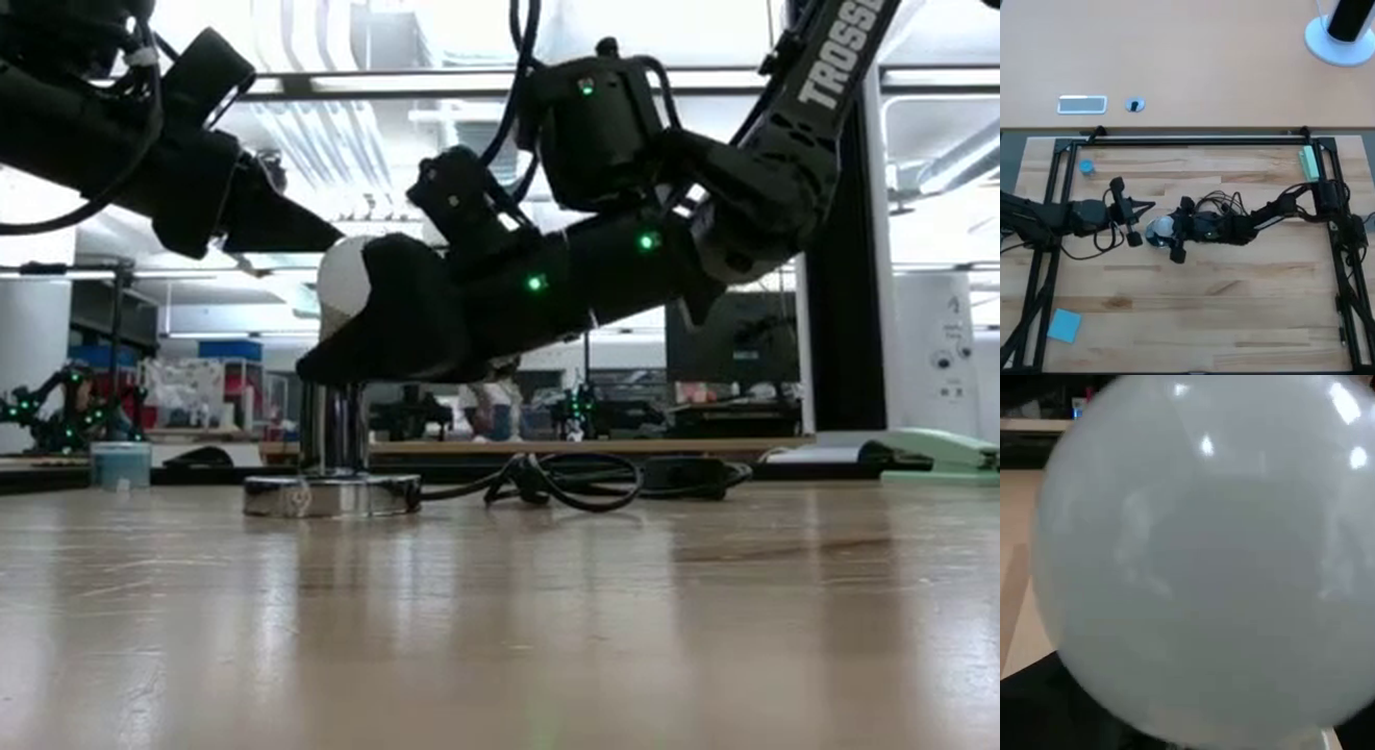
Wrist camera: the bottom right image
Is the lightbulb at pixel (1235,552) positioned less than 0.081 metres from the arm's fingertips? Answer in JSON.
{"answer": true}
